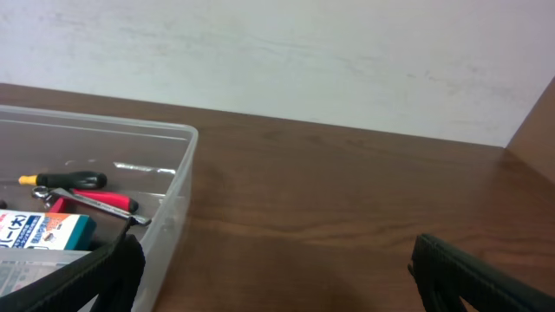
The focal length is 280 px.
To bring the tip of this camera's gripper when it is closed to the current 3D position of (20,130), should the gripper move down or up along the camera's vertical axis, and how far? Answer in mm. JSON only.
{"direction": "up", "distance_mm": 62}

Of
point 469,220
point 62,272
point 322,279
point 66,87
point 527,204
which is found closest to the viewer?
point 62,272

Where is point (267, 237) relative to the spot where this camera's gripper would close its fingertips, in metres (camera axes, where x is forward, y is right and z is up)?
(0.231, -0.008, -0.060)

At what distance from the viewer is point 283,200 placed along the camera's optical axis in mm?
385

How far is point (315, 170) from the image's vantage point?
0.460 m

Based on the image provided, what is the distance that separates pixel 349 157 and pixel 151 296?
385 millimetres

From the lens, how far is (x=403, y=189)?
44.6 centimetres

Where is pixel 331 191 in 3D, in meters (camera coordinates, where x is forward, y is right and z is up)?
(0.417, 0.084, -0.055)

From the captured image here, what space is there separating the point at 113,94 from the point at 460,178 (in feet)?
2.315

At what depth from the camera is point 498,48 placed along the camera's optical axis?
1.761 ft

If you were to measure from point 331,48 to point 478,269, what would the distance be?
52.8 cm

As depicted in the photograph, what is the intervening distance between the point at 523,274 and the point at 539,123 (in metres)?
0.415

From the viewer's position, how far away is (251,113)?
0.615 m

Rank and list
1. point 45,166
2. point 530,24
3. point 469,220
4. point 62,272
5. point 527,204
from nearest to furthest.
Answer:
point 62,272
point 45,166
point 469,220
point 527,204
point 530,24

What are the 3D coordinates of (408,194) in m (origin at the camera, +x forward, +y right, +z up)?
(0.436, 0.207, -0.062)

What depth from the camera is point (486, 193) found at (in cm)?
46.5

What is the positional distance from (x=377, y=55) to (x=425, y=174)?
0.795ft

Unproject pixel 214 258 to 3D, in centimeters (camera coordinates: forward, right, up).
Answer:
(29.1, -6.2, -10.8)

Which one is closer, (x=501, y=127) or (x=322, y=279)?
(x=322, y=279)

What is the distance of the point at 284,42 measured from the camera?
534 mm

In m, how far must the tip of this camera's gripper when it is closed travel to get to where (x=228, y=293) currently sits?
0.195

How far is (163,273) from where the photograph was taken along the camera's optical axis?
263 millimetres

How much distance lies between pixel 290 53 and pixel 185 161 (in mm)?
368

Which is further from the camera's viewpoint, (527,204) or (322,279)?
(527,204)

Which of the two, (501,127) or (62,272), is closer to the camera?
(62,272)

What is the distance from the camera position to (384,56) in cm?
54.6

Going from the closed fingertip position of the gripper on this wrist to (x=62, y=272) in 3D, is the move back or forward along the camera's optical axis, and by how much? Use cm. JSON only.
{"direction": "back", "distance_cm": 2.9}
